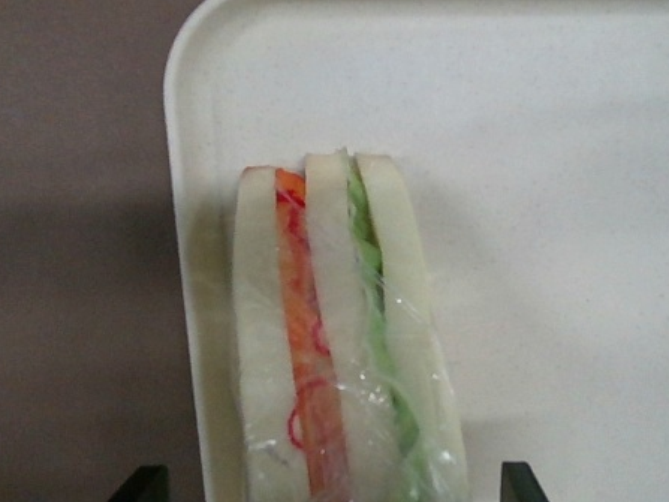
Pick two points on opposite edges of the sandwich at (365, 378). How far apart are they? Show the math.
Physical size: about 4.6 cm
Opposite edges: (237, 390), (444, 371)
Size in pixels = sqrt((444 - 237)^2 + (390 - 371)^2) = 208 px
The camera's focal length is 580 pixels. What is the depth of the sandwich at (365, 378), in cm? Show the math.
Depth = focal length * physical size / size in pixels = 580 * 4.6 / 208 = 12.8 cm
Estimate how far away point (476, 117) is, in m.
0.181
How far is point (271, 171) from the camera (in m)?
0.170
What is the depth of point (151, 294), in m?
0.187
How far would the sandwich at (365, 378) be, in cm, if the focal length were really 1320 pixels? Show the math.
Depth = focal length * physical size / size in pixels = 1320 * 4.6 / 208 = 29.2 cm
